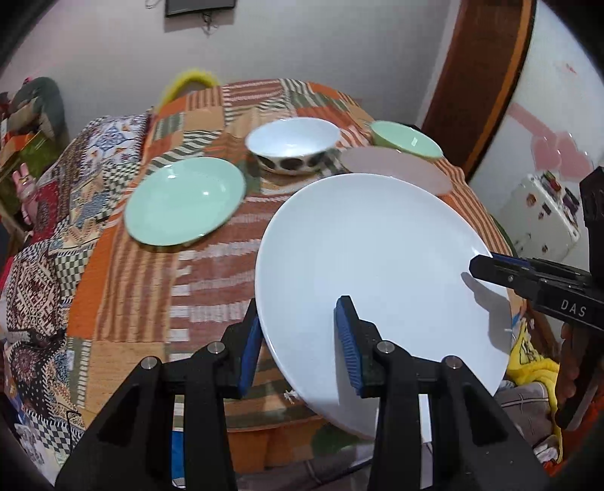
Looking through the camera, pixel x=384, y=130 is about 15.6 inches away.
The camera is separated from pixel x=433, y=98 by 65.3 inches.
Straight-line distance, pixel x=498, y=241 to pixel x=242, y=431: 17.5 inches.
